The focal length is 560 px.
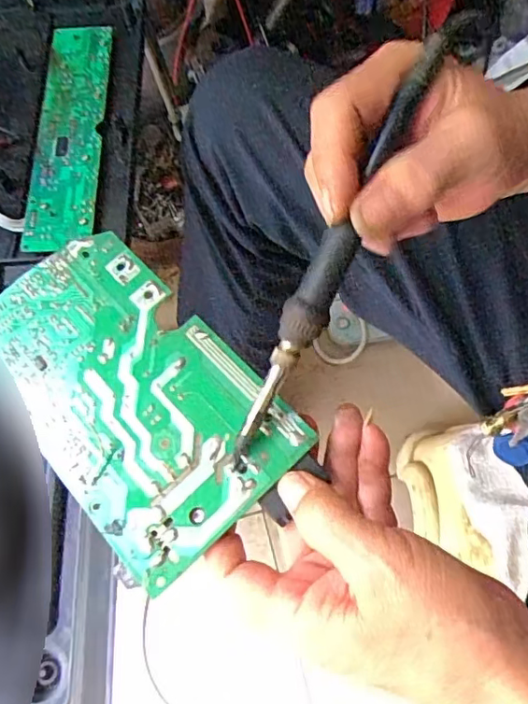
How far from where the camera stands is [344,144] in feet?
0.768

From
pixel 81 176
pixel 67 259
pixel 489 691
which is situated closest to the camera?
pixel 489 691

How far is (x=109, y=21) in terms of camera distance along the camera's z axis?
0.484 m

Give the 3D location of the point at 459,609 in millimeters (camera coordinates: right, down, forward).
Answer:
(74, 97, 210)

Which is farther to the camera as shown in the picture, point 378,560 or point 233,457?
point 233,457

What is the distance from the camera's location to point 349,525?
228 millimetres

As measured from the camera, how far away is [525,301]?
1.338ft

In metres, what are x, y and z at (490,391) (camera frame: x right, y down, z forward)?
(0.176, 0.031, 0.436)

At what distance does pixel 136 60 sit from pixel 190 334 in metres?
0.350

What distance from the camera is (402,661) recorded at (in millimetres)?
213

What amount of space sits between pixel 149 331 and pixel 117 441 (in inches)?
2.40

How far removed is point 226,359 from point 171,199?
61.6cm

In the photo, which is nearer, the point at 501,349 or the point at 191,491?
the point at 191,491

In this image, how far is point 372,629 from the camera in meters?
0.217

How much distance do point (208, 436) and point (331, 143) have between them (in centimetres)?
14.7

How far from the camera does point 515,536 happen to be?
1.518 ft

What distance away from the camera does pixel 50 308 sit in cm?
31.8

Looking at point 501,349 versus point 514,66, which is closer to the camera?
point 501,349

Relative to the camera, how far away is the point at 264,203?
1.389ft

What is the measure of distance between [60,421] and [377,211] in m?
0.190

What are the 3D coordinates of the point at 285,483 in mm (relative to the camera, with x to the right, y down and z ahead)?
(10, 61, 262)

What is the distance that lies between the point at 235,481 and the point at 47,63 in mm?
385

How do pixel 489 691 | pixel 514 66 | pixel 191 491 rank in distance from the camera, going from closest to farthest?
1. pixel 489 691
2. pixel 191 491
3. pixel 514 66
